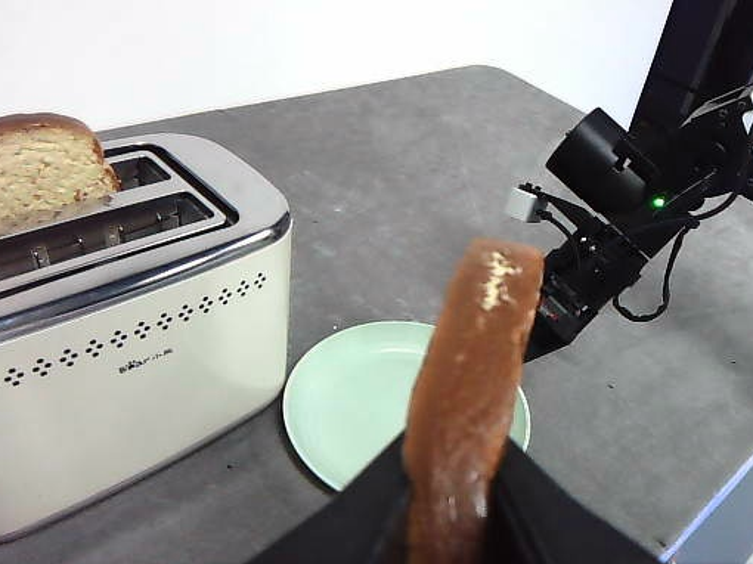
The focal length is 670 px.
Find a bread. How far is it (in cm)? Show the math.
Pixel: (37, 169)
Opposite edges: (15, 116), (46, 222)
Apparent size = sqrt((46 - 15)**2 + (222 - 116)**2) = 110 px
Real size ~ 6.3 cm
Distance from the camera = focal length * real size / apparent size = 670 * 6.3 / 110 = 38.4 cm
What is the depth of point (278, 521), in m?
0.467
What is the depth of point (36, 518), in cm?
42.7
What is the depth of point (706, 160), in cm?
49.2
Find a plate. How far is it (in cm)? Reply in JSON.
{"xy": [346, 394], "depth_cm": 56.2}
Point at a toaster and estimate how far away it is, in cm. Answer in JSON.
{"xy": [130, 321], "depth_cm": 37.5}
